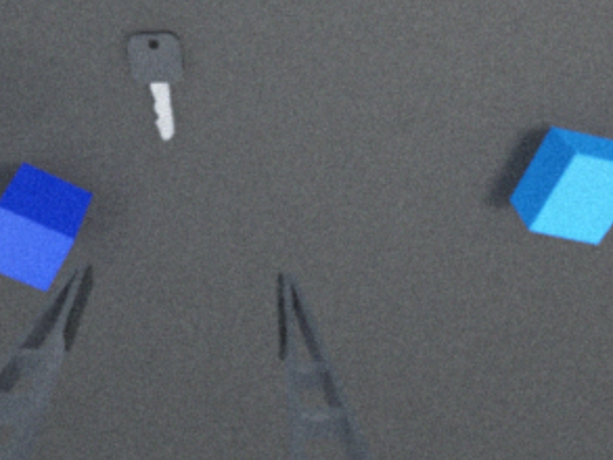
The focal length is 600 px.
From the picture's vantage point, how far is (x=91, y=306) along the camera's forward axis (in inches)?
11.61

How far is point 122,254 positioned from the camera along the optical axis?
276mm

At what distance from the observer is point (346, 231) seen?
27.7cm

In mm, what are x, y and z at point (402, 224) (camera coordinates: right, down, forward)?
(42, -3, 277)

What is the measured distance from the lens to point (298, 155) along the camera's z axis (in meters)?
0.250

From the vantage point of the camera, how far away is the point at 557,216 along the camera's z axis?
251mm

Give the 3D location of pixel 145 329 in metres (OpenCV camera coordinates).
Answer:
(-0.083, 0.051, 0.307)

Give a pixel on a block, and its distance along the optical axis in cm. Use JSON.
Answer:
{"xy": [576, 185], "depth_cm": 24.2}

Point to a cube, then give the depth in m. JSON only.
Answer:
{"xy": [32, 226], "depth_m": 0.224}

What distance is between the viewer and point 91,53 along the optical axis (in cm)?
21.5

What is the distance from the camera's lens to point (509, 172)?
26.3 cm

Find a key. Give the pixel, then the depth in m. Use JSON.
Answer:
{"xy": [157, 70], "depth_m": 0.218}

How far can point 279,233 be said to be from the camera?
275 mm
